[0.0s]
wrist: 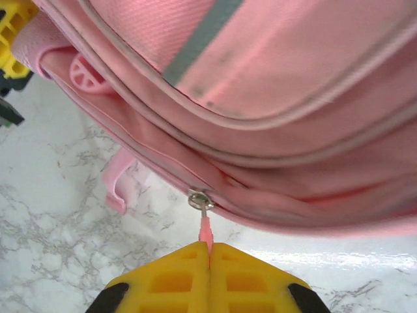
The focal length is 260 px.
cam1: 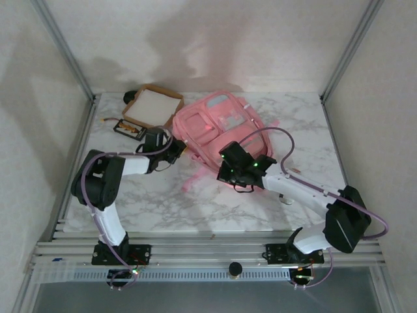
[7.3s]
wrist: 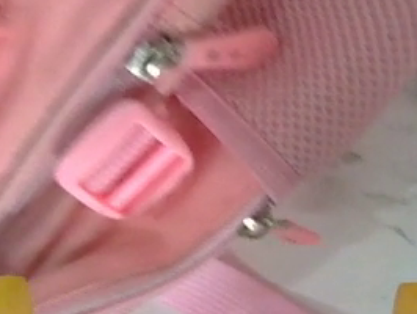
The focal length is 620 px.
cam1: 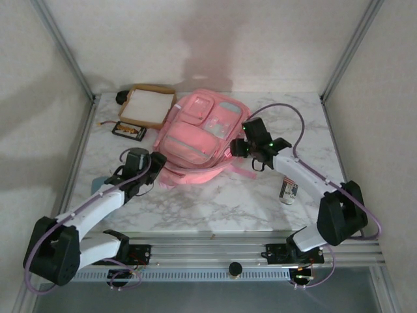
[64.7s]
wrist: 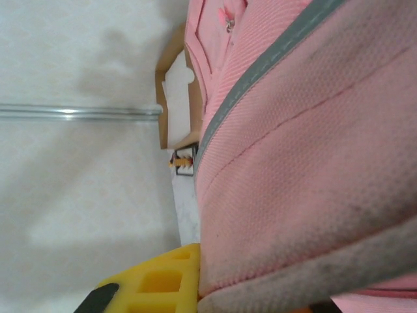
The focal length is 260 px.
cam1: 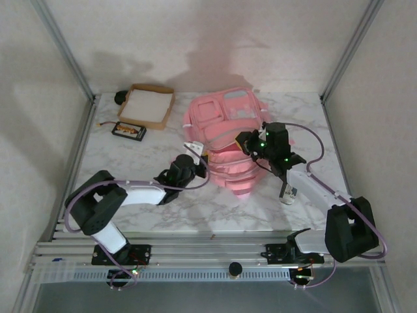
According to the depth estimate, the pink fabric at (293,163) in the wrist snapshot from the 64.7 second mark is 66 millimetres from the camera.
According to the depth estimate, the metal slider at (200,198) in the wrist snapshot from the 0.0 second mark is 129 millimetres from the camera.
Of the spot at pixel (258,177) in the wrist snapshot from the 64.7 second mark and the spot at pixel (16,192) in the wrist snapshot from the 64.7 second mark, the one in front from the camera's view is the spot at pixel (258,177) in the wrist snapshot from the 64.7 second mark.
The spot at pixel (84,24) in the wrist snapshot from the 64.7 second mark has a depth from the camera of 478 millimetres.
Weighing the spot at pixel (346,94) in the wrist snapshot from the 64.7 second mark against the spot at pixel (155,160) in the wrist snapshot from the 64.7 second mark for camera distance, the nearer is the spot at pixel (346,94) in the wrist snapshot from the 64.7 second mark.
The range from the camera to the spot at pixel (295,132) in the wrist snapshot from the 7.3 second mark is 169 millimetres.
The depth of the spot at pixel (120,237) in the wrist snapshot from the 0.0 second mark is 262 millimetres.
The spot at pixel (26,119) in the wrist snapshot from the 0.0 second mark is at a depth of 304 millimetres.
